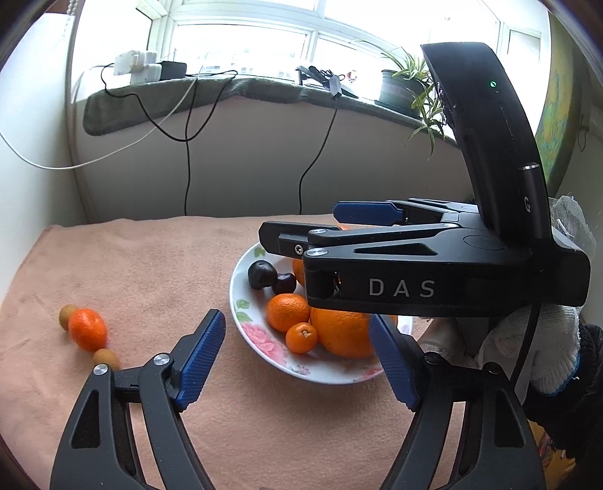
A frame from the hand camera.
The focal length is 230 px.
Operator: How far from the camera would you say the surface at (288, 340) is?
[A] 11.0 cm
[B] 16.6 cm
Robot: [B]
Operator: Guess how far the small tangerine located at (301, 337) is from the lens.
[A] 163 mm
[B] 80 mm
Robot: [A]
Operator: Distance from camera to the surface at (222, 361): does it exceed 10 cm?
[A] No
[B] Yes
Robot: [B]
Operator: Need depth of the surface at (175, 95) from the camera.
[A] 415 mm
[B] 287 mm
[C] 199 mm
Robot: [B]
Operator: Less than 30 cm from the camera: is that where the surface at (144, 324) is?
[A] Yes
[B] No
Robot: [A]
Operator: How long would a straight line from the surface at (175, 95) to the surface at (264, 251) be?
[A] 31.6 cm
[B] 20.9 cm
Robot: [A]
